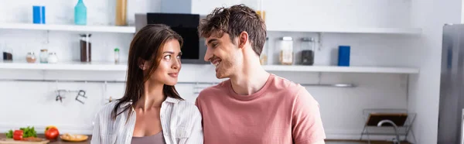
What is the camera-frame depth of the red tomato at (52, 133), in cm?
368.6
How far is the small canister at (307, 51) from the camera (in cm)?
387.9
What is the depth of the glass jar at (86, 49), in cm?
378.5
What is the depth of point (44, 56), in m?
3.76
